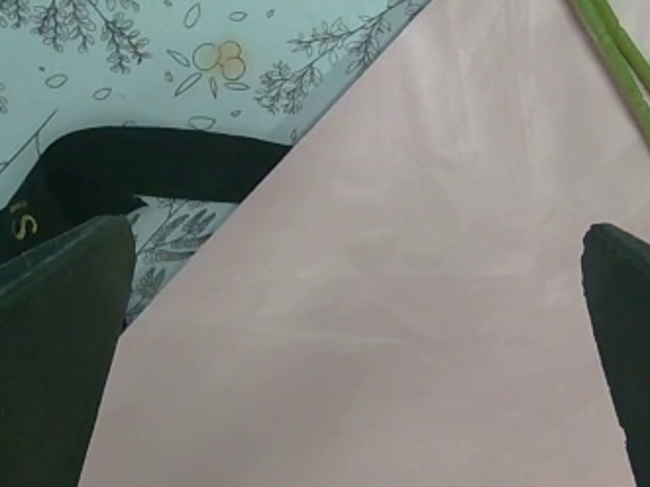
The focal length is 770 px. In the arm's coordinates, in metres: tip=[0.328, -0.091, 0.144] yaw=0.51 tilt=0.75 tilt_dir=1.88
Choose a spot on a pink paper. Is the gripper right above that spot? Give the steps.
Pink paper: pixel (358, 413)
Spot straight below the gripper: (300, 151)
Offset right in the image ≈ 0.022 m
Offset up in the image ≈ -0.102 m
Image right, in the arm's axes = (cos(yaw), sin(yaw)) = (cos(0.51), sin(0.51)) = (0.873, 0.488)
Image up, in the arm's axes = (-sin(yaw), cos(yaw)) = (-0.488, 0.873)
Move = offset right · image right + offset up · image up = 0.022 · (0.873, 0.488) + (-0.102) · (-0.488, 0.873) = (0.069, -0.078) m
New position = tip + move = (0.328, -0.091) + (0.069, -0.078) = (0.397, -0.169) m
Distance to move = √(0.069² + (-0.078)²) = 0.104 m
Lined up (within 0.02 m)? 0.104 ≥ 0.02, so no
